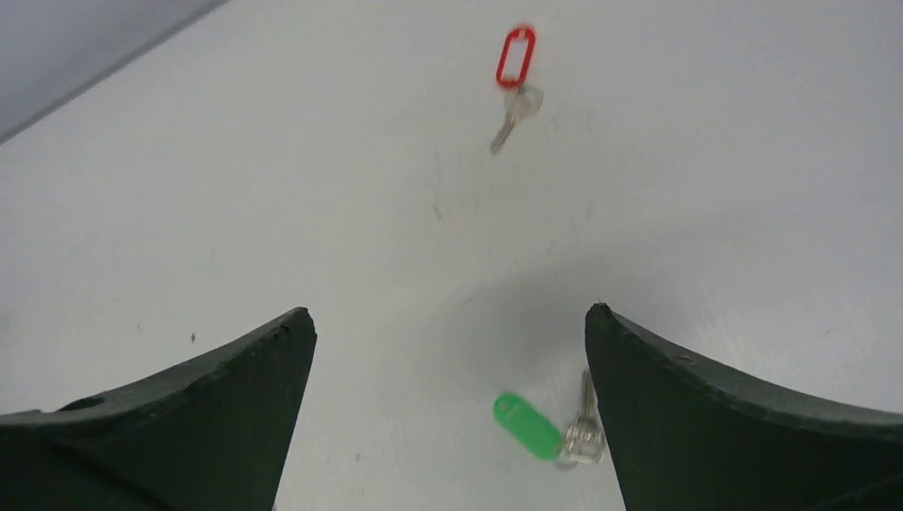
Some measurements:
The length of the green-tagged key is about 4.9 cm.
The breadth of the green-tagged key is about 2.2 cm.
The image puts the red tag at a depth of 32.2 cm.
